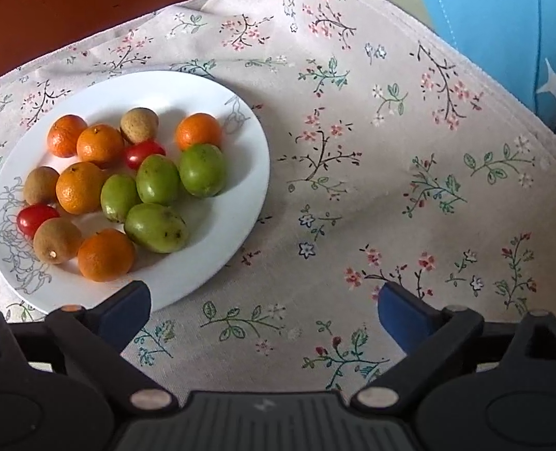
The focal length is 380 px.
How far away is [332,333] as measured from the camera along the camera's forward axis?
0.651 ft

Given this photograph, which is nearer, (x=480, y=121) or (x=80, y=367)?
(x=80, y=367)

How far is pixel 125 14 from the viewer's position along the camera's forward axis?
0.32 meters

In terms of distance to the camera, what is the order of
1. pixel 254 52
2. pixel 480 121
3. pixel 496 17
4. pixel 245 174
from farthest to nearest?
pixel 254 52 → pixel 245 174 → pixel 480 121 → pixel 496 17

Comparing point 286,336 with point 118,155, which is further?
point 118,155

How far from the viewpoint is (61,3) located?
0.910ft

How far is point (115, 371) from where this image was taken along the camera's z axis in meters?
0.07

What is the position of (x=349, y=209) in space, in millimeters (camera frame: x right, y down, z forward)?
(43, -9, 230)

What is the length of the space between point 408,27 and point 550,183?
12.3 cm

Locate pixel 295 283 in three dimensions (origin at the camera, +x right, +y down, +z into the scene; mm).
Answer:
(10, 33, 213)

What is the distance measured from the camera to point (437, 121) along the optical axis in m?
0.22

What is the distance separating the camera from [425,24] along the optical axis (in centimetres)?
19.0

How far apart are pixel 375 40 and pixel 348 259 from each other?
14.8 centimetres

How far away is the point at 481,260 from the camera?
0.707 ft

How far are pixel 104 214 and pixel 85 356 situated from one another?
18.1 cm

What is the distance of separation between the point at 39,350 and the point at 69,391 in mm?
30

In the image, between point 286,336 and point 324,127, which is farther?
point 324,127

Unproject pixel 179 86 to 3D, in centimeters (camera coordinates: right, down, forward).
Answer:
(-7.7, -10.8, 28.0)

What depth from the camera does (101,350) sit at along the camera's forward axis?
0.07 metres

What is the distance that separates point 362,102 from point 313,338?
176mm

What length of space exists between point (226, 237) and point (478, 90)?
0.16 meters

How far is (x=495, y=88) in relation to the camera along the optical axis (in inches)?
6.73

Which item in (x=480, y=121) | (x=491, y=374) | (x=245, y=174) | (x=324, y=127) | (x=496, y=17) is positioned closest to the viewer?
(x=491, y=374)
